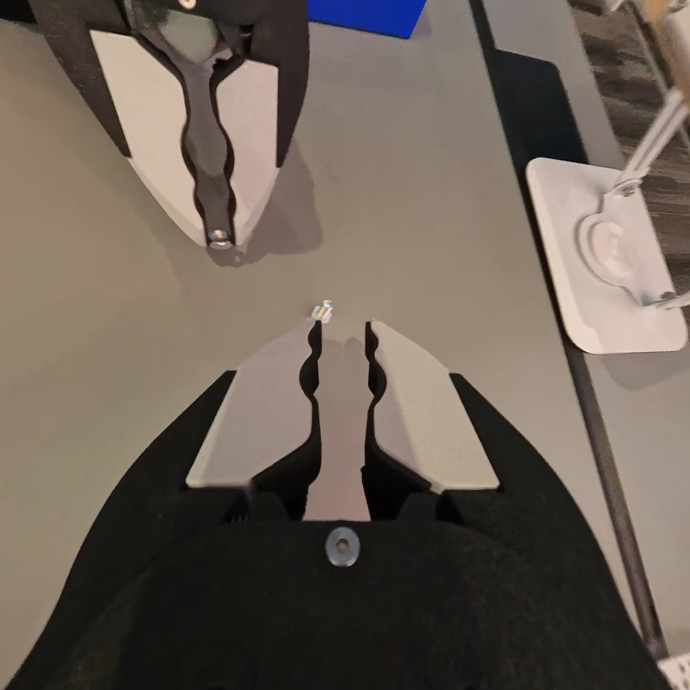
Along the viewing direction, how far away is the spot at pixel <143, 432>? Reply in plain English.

Somewhere near 7.3 in.

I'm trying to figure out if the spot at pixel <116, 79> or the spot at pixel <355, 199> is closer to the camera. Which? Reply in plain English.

The spot at pixel <116, 79>.

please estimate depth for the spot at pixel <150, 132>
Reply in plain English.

It's 5.0 in away.

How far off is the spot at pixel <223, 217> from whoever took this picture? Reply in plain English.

The spot at pixel <223, 217> sits about 9.0 in away.

